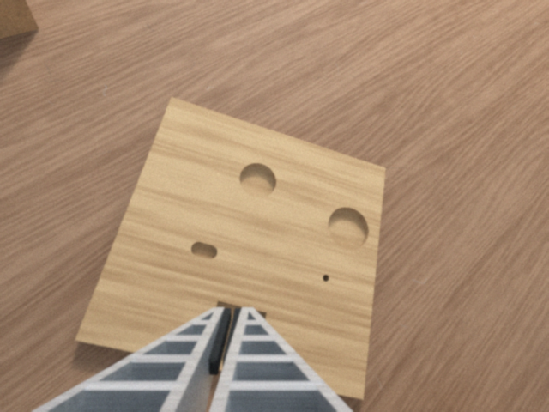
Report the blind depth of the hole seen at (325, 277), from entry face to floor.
0.6 cm
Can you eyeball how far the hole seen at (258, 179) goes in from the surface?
0.5 cm
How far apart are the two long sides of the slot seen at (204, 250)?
0.8 cm
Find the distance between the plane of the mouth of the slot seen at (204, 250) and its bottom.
0.4 cm
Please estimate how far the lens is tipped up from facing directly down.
24°
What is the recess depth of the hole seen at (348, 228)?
0.5 cm
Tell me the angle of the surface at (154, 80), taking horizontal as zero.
0°
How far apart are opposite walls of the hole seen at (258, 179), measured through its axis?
2.3 cm
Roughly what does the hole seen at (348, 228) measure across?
2.8 cm
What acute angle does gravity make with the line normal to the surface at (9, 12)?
90°
